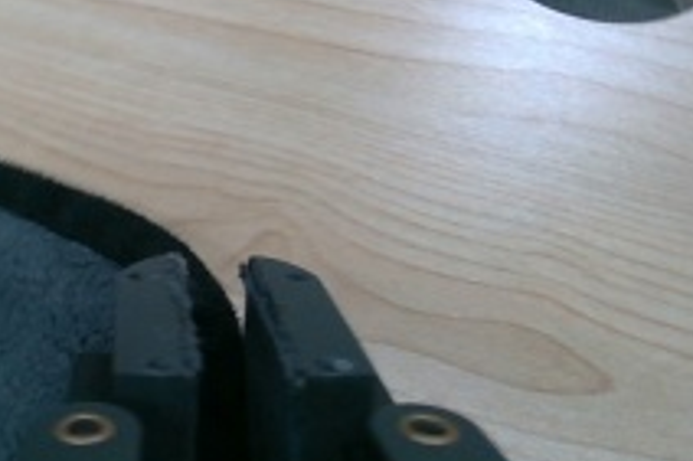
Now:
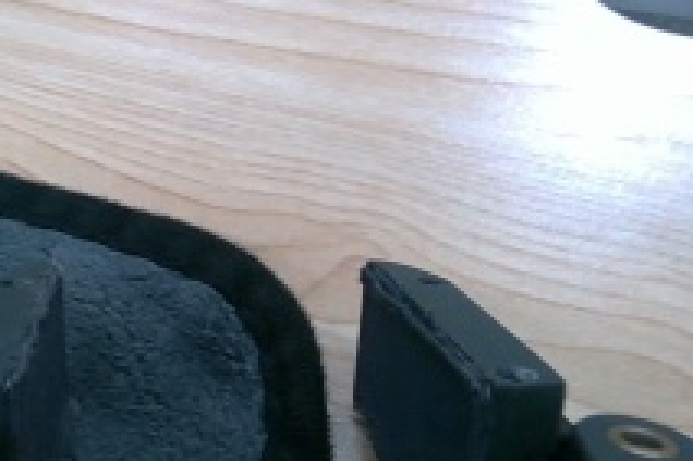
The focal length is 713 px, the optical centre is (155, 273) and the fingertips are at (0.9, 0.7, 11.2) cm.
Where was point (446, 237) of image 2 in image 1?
[354, 212]
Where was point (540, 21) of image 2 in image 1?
out of view
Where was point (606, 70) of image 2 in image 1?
[509, 49]
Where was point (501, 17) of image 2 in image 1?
out of view
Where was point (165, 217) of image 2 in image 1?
[98, 198]
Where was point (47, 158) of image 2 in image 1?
out of view
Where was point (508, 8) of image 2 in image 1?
out of view
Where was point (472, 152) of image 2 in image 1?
[382, 128]
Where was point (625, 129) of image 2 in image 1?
[522, 109]
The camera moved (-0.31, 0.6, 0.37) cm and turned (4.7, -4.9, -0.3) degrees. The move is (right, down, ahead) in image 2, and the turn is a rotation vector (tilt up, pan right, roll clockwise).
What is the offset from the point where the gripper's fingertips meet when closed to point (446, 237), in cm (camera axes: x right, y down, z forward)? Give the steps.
Same point in image 1: (354, 212)
Lens distortion: small
With the camera's turn undone = (354, 212) rotated by (-4.7, 4.9, 0.3) degrees = (421, 271)
Disparity in y = 271 - 237 = 34 px
Pixels from centre = 271 - 273 = -2 px
Depth = (focal length · move down - pixels from centre · move ahead) / disparity = (713 · 0.6 - (-2) · 0.37) / 34 = (427.8 - (-0.74)) / 34 = 428.54 / 34 = 12.6 cm
Right of the camera = (x - centre x) · depth / focal length = (446 - 155) · 12.6 / 713 = 5.1 cm
Down from the camera = (y - centre y) · depth / focal length = (237 - 273) · 12.6 / 713 = -0.6 cm
From the fingertips = (right, down, depth) - fingertips = (5.1, -0.6, 12.6) - (0.9, 0.7, 11.2) = (4.2, -1.3, 1.4) cm
Between the fingers? no
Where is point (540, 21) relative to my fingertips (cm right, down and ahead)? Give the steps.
Same point in image 1: out of view, so can't triangulate
Depth by eye ≈ 15.1 cm
Right of the camera = (x - centre x) · depth / focal length = (540 - 155) · 15.1 / 713 = 8.2 cm
Down from the camera = (y - centre y) · depth / focal length = (21 - 273) · 15.1 / 713 = -5.3 cm
From the fingertips = (right, down, depth) - fingertips = (8.2, -5.3, 15.1) - (0.9, 0.7, 11.2) = (7.3, -6.0, 3.9) cm
Between the fingers? no
